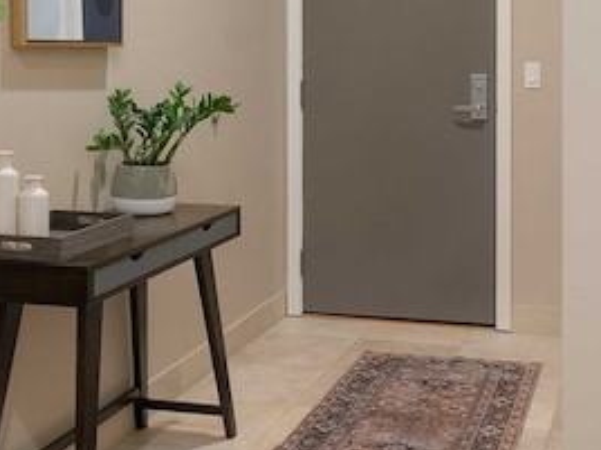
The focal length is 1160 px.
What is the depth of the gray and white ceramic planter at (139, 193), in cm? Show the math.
Opposite edges: (110, 190), (177, 190)
Physical size ≈ 19.2 cm
Size in the image = 177 - 110 = 67 px
Depth = focal length × physical size / size in the image = 1160 × 19.2 / 67 = 332.4 cm
